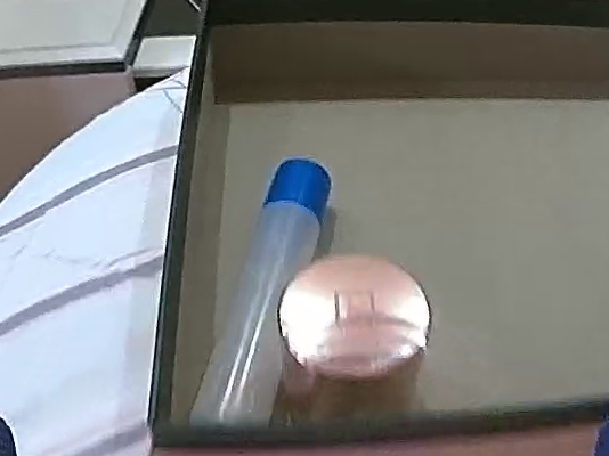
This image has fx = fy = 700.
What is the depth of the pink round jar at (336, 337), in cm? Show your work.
Physical size ~ 4.3 cm
Edge pixels: (282, 340), (428, 333)
Apparent size = sqrt((428 - 282)**2 + (340 - 333)**2) = 146 px
Depth = focal length * physical size / apparent size = 700 * 4.3 / 146 = 20.6 cm
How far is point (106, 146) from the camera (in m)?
0.343
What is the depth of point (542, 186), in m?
0.317
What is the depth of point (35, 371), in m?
0.251
